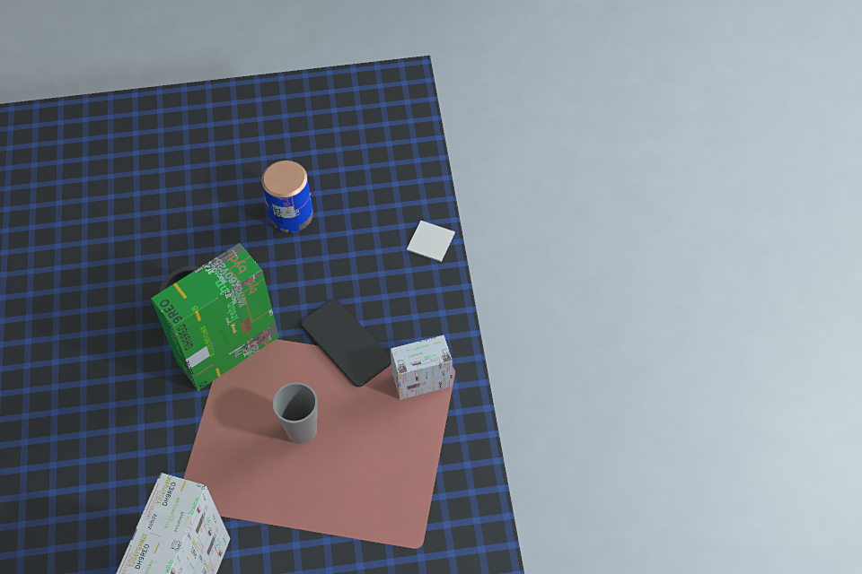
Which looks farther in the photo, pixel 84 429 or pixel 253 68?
pixel 253 68

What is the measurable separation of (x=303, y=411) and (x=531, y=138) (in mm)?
1279

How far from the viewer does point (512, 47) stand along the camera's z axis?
3.08 metres

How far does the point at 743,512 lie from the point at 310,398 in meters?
1.06

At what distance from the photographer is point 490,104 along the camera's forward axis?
9.794 feet

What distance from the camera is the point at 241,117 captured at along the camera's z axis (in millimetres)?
2182

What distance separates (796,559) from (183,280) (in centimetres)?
135.6

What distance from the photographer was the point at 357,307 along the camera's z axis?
6.490ft

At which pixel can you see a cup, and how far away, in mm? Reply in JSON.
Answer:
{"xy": [297, 408], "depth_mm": 1852}

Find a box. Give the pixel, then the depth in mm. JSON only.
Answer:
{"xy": [217, 316], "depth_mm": 1784}

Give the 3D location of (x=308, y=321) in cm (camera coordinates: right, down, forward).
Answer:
(-19.6, 5.5, 195.6)

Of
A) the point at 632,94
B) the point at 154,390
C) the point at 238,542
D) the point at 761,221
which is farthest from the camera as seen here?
the point at 632,94

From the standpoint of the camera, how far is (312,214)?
6.773ft

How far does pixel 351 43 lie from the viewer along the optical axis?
3092 mm

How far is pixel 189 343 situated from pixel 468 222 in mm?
1133

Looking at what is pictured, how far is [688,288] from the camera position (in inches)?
106.73

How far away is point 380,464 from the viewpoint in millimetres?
1837

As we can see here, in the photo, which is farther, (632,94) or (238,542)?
(632,94)

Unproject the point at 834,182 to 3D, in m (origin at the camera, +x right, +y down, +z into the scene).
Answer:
(0.944, -0.245, 2.854)
